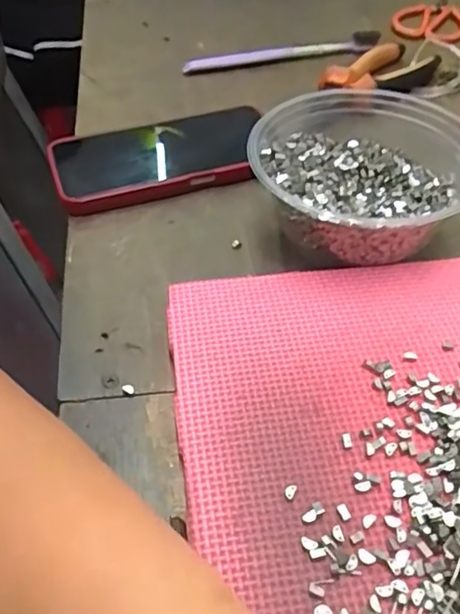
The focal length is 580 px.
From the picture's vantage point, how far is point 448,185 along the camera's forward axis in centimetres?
36.7

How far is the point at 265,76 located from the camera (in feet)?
1.82

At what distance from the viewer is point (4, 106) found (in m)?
0.81

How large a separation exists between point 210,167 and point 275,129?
0.06 meters

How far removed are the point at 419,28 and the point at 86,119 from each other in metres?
0.34

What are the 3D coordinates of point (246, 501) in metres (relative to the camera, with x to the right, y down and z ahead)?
(0.007, 0.084, 0.247)

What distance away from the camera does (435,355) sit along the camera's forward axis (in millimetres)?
299

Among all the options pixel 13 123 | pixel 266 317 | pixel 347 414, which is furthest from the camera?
pixel 13 123

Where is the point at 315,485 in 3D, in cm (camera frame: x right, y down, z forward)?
(3.7, 7.7, 25.1)

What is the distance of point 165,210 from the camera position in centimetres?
40.3

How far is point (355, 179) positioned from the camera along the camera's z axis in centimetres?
38.0

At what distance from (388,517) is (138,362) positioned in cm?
14.9

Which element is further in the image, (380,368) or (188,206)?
(188,206)

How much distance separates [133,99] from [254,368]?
0.34 metres

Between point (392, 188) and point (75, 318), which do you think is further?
point (392, 188)

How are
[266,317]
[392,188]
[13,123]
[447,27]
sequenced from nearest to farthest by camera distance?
[266,317], [392,188], [447,27], [13,123]

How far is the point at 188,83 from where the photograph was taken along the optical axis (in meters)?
0.54

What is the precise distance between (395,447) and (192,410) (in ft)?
0.31

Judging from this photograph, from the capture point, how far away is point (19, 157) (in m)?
0.94

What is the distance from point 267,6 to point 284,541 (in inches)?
24.03

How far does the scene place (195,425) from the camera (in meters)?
0.27

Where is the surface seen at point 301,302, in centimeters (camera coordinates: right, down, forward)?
(3.9, -0.3, 32.6)

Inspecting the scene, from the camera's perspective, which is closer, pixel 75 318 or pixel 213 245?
pixel 75 318
